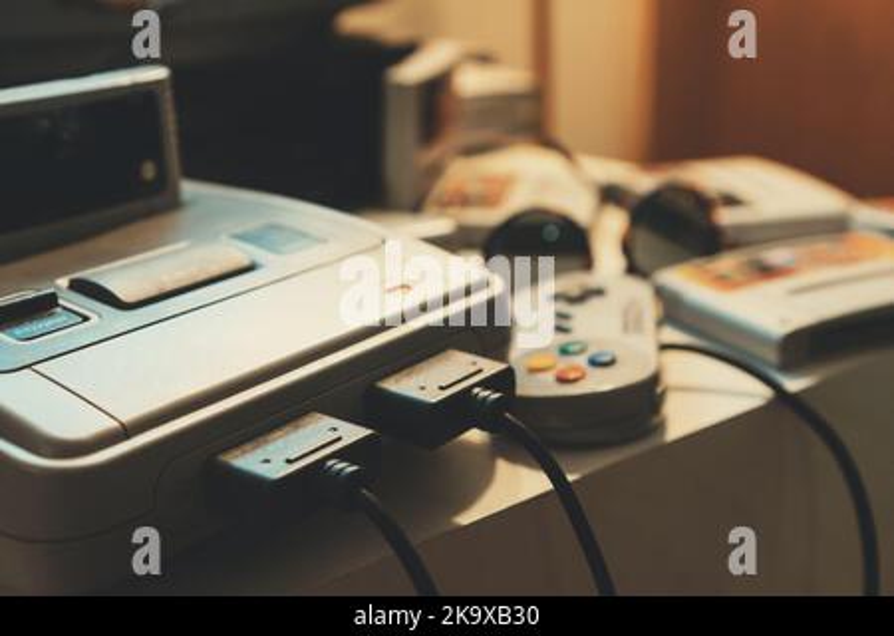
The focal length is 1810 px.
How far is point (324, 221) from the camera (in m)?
0.748
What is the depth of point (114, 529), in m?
0.585
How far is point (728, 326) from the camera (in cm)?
77.8
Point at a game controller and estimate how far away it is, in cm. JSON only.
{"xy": [595, 364], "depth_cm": 71.5}
